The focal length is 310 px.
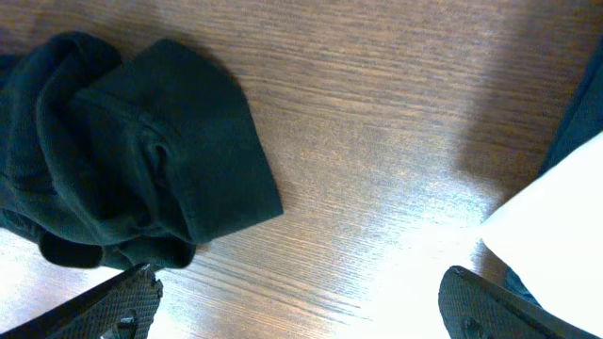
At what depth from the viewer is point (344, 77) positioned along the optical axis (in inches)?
7.75

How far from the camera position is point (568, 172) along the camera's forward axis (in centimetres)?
13.6

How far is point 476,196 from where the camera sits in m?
0.200

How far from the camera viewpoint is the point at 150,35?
0.219m

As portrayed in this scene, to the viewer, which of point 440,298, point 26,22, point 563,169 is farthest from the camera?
point 26,22

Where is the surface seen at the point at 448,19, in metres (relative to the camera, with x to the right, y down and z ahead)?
(0.086, -0.086, 0.174)

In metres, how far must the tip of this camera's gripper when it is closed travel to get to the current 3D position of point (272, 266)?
0.168

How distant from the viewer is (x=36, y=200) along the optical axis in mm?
213

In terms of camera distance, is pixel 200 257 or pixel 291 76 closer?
pixel 291 76

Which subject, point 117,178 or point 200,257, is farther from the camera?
point 200,257

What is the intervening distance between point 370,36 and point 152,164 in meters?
0.161

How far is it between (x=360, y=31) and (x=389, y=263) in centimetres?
16.3

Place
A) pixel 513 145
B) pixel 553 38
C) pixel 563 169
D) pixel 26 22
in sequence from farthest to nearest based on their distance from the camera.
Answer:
pixel 26 22 > pixel 513 145 > pixel 553 38 > pixel 563 169

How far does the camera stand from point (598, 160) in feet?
0.417

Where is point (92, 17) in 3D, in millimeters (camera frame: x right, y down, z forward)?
(-153, -112, 225)

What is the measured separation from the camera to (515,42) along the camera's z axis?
17.0 centimetres

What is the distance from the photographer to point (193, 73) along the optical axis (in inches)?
7.99

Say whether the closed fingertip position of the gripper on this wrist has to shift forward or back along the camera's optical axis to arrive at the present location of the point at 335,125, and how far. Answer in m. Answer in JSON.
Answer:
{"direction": "forward", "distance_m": 0.113}

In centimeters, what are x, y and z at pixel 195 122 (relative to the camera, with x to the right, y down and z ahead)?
(-6.8, -3.0, 20.0)

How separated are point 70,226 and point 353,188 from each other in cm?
20.3

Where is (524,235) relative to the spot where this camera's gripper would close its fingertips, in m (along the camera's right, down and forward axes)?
(0.113, -0.001, 0.057)

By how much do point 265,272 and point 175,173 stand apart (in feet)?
0.377

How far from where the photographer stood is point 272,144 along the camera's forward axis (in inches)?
8.74

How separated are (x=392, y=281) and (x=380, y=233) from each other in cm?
4.2

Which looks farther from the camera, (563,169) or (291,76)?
(291,76)

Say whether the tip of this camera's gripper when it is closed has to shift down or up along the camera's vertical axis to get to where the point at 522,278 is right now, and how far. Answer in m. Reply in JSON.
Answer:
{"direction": "down", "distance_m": 0.024}

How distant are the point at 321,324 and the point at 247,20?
0.245m
